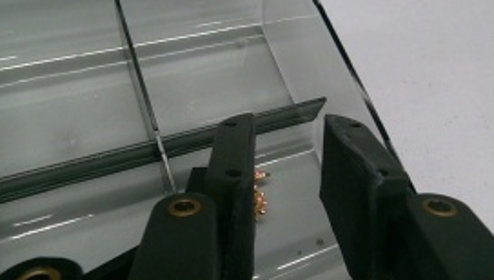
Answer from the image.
**Question:** Looking at this photo, what's the depth of the surface at <302, 42>?
1. 8.9 in
2. 13.8 in
3. 5.7 in
**Answer:** 3. 5.7 in

**Question:** How much distance separates the camera from the surface at <462, 117>?
1. 7.0 in
2. 2.2 in
3. 3.9 in
4. 1.2 in
**Answer:** 1. 7.0 in

**Question:** Is the surface at <51, 217> nearer the camera than the box @ <285, 37>, or is it the reverse?
1. the surface at <51, 217>
2. the box @ <285, 37>
**Answer:** 1. the surface at <51, 217>

**Question:** Which has the lower depth value, the surface at <88, 210> or the surface at <217, 108>?
1. the surface at <88, 210>
2. the surface at <217, 108>
**Answer:** 1. the surface at <88, 210>

**Question:** how far away is the surface at <280, 66> from the camera in this shot
1. 1.7 in
2. 12.8 in
3. 6.6 in
4. 3.4 in
**Answer:** 3. 6.6 in

